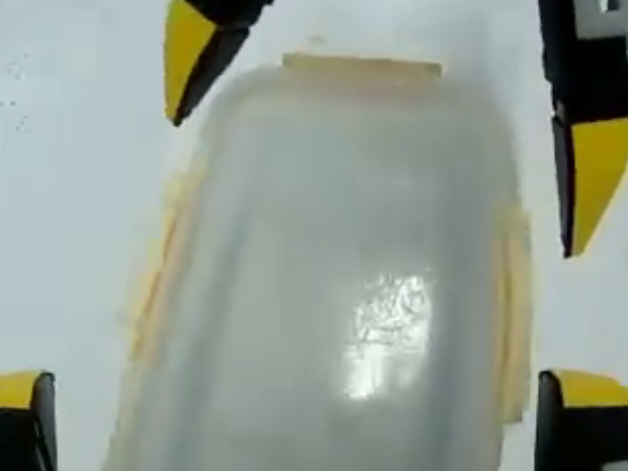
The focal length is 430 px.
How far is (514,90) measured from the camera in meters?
0.23

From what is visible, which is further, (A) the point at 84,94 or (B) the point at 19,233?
(A) the point at 84,94

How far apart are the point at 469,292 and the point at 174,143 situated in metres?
0.17

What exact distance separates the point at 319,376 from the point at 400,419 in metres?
0.04

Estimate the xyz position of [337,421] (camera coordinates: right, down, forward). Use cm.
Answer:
(0.9, 7.7, 16.7)

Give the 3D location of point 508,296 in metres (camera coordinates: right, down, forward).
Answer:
(0.088, 0.030, 0.182)

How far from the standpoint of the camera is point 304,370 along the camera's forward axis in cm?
17.7

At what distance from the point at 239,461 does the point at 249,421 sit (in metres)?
0.02

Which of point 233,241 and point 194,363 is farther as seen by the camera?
point 233,241

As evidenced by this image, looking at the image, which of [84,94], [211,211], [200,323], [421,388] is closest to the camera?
[421,388]

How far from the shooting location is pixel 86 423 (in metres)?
0.17

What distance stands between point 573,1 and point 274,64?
19.6 centimetres

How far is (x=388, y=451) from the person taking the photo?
16.0cm

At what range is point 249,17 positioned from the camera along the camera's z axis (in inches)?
4.91

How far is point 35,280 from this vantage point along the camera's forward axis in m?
0.21

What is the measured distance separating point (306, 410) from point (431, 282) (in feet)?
0.25

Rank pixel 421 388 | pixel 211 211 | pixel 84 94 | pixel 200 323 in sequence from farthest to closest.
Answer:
pixel 84 94
pixel 211 211
pixel 200 323
pixel 421 388

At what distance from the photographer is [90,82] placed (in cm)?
26.3

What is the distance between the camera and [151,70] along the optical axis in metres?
0.26

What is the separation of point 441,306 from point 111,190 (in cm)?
18.3

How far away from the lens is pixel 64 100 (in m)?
0.26

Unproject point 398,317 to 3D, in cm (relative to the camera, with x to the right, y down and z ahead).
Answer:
(3.6, 3.6, 18.3)

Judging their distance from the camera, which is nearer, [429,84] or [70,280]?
[70,280]
